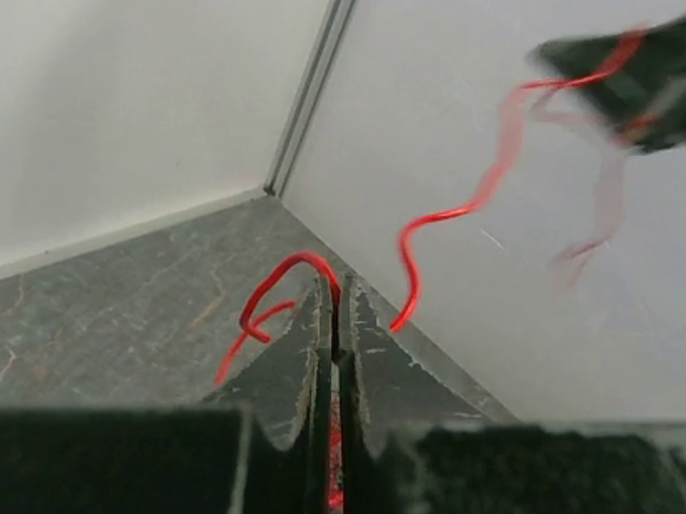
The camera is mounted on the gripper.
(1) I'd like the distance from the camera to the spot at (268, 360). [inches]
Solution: 3.9
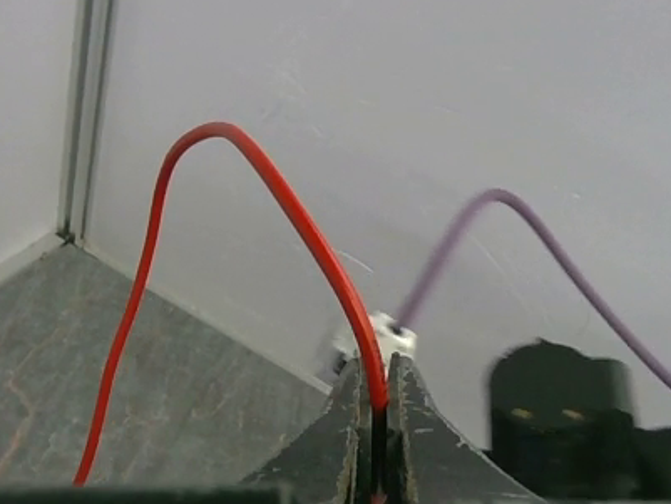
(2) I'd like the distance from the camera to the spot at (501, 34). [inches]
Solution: 23.0
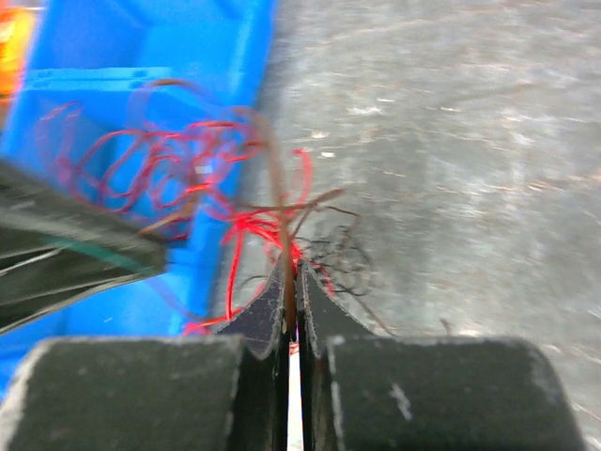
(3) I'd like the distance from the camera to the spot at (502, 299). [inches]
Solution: 11.5
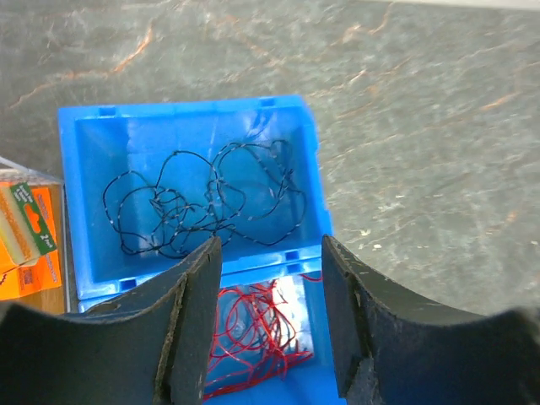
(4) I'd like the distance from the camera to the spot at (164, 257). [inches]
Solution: 14.4
